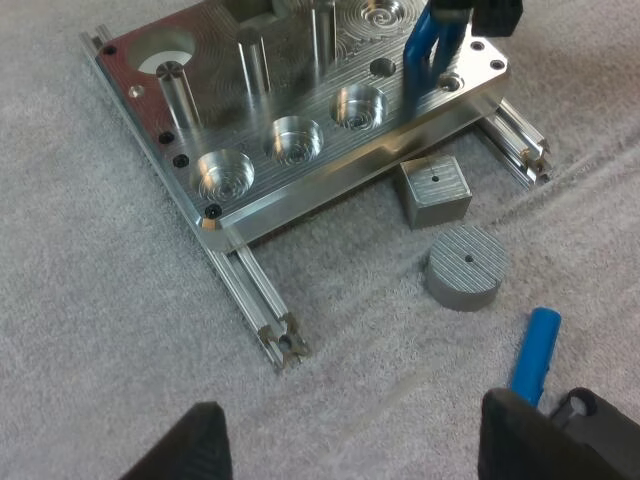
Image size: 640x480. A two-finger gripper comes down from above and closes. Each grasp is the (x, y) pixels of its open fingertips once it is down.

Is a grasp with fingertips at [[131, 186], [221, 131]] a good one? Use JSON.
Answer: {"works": false, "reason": "misses"}

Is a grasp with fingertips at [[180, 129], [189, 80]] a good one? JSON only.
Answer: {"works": true}

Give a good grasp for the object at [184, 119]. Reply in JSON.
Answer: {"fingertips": [[151, 112], [209, 96]]}

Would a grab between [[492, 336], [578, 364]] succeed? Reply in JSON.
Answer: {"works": true}

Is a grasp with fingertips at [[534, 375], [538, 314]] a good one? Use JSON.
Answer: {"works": false, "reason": "finger_hits_object"}

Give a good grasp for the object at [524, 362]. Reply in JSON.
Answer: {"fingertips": [[500, 344], [566, 367]]}

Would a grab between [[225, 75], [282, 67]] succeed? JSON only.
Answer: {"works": true}

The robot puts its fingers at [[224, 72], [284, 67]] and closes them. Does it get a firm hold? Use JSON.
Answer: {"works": true}

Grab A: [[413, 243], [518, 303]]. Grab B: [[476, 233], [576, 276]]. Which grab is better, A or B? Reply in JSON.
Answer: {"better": "A", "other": "finger_hits_object"}

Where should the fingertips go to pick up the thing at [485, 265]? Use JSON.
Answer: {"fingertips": [[412, 255], [514, 293]]}

